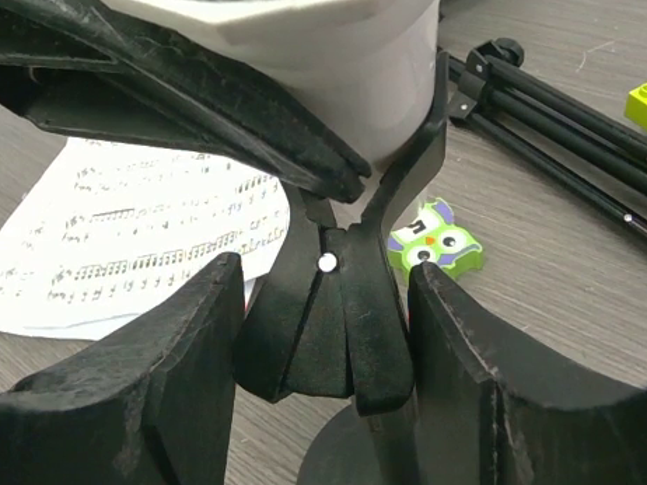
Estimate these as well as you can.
Find the left/right offset of the small green owl tile at (434, 241) relative to the tips of the gripper. Maybe 2.5 in right.
Along the approach axis, how far is the small green owl tile at (434, 241) ahead of the jaws? 5.6 in ahead.
